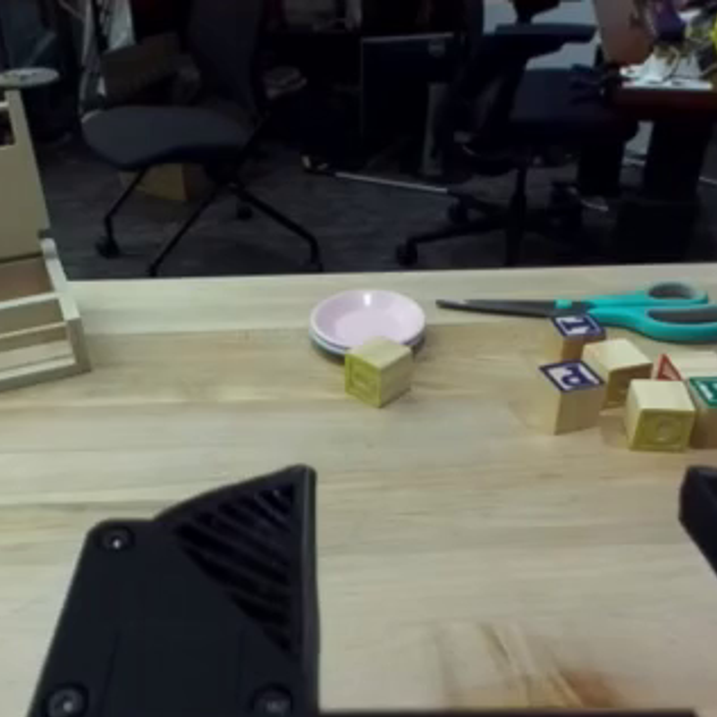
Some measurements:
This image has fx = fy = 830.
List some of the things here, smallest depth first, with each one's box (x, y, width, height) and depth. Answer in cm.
- wooden letter block: [624, 379, 73, 73], 46.1 cm
- wooden letter block: [526, 361, 80, 75], 47.7 cm
- wooden letter block: [583, 338, 70, 70], 49.7 cm
- wooden letter block: [345, 338, 68, 70], 50.1 cm
- wooden letter block: [545, 315, 59, 48], 52.5 cm
- pink plate: [311, 290, 116, 59], 59.7 cm
- black office chair: [82, 0, 240, 277], 254.2 cm

